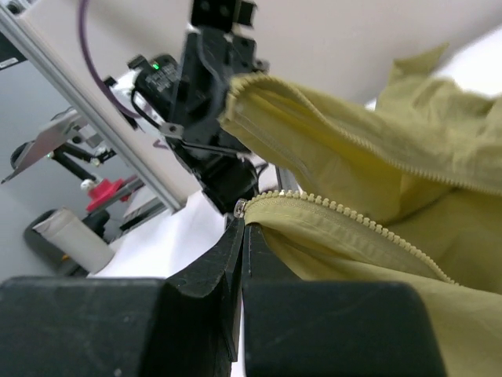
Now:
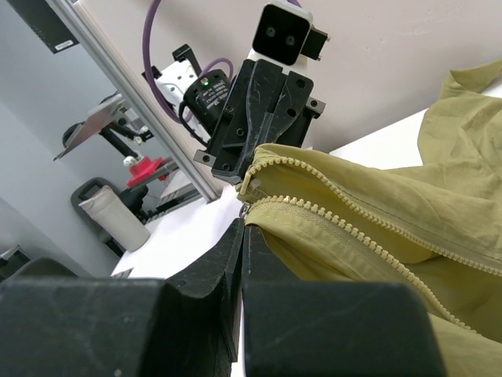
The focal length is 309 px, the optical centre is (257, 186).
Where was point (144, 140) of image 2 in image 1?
[102, 161]
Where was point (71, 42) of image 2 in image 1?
[16, 60]
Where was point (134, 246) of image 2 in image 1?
[98, 266]
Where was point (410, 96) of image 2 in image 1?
[361, 89]
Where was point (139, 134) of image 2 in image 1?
[96, 156]
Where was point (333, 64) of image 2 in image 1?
[286, 63]
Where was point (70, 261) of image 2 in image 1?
hidden
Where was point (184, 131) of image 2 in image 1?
[144, 141]
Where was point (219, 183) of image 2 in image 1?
[183, 193]
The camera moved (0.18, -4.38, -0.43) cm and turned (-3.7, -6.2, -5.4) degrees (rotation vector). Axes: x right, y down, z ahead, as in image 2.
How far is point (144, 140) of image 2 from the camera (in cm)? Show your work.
Match in image 1: (102, 161)
Lens distortion: small
Corrected for the turn = (102, 161) rotated by (3.7, 6.2, 5.4) degrees = (144, 130)
Shift in y = 130 - 140 = -10 px
Pixels from centre = 130 - 186 = -56 px
Depth = (focal length * move down - pixels from centre * move ahead) / shift = (309 * (-4.38) - (-56) * (-0.43)) / (-10) = (-1353.42 - 24.08) / (-10) = -1377.5 / (-10) = 137.8 cm
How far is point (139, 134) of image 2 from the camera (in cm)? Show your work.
Match in image 1: (96, 156)
Lens distortion: small
Corrected for the turn = (96, 156) rotated by (3.7, 6.2, 5.4) degrees = (139, 125)
Shift in y = 125 - 134 = -9 px, too small to triangulate
Estimated depth ~ 135.7 cm
